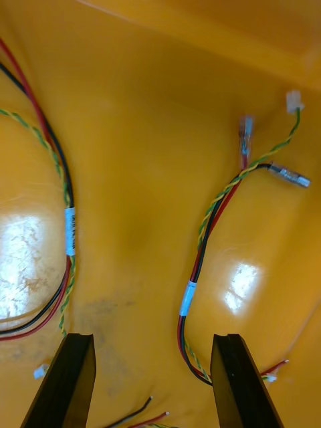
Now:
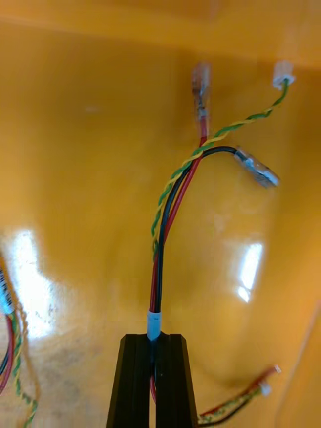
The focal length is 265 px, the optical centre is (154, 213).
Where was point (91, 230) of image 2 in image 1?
[153, 200]
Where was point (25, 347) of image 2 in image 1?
[72, 289]
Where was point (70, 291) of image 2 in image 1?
[122, 248]
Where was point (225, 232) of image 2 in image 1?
[254, 223]
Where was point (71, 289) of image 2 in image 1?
[124, 247]
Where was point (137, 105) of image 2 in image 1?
[213, 109]
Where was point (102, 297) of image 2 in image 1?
[146, 259]
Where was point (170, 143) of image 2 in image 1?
[230, 143]
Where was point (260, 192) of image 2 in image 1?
[288, 197]
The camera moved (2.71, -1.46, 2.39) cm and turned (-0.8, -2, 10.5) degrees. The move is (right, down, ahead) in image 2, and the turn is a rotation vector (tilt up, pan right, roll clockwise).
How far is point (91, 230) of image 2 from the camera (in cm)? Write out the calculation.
Match in image 1: (153, 200)
Lens distortion: small
Corrected for the turn = (153, 200) rotated by (0.8, 2, -10.5) degrees = (160, 196)
Parallax in x = 160 - 91 = 69 px
Pixels from centre = 160 - 154 = 6 px
Depth = (focal length · move right - pixels from centre · move ahead) / parallax = (265 · 2.71 - 6 · 2.39) / 69 = (718.15 - 14.34) / 69 = 703.81 / 69 = 10.2 cm
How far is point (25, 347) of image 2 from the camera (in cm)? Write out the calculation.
Match in image 1: (72, 289)
Lens distortion: small
Corrected for the turn = (72, 289) rotated by (0.8, 2, -10.5) degrees = (97, 297)
Parallax in x = 97 - 25 = 72 px
Pixels from centre = 97 - 154 = -57 px
Depth = (focal length · move right - pixels from centre · move ahead) / parallax = (265 · 2.71 - (-57) · 2.39) / 72 = (718.15 - (-136.23)) / 72 = 854.38 / 72 = 11.9 cm
